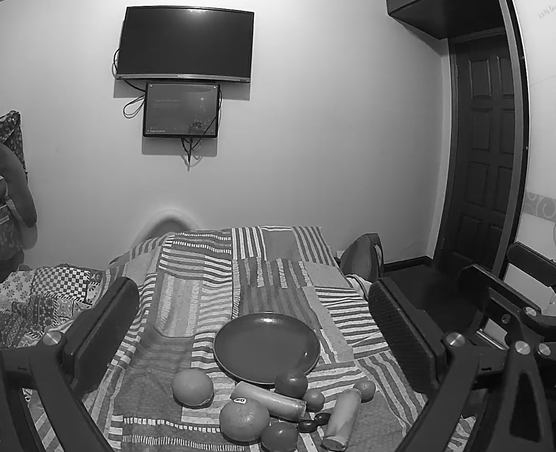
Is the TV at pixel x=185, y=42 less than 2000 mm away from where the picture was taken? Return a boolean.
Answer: true
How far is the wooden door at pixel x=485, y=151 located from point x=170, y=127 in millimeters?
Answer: 2189
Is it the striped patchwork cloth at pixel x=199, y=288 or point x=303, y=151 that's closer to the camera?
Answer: striped patchwork cloth at pixel x=199, y=288
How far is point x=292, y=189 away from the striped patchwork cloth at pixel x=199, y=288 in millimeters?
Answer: 1136
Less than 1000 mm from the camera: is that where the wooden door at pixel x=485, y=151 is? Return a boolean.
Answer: false
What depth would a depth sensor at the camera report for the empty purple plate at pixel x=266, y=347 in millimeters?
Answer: 492
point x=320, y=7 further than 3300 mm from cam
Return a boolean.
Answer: false
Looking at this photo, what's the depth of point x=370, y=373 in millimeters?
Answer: 425
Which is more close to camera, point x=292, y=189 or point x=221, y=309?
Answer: point x=221, y=309
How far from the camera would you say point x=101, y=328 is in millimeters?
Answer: 76
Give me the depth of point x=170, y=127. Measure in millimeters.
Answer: 1270
